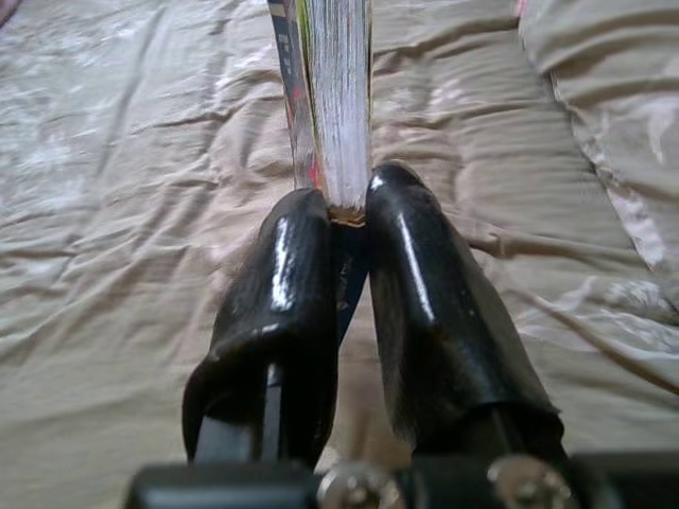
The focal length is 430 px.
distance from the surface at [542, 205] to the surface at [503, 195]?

4 cm.

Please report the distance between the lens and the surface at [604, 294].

32 cm.

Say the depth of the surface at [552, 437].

7 cm.

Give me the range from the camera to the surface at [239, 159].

51 cm.

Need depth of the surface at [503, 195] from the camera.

41 cm.

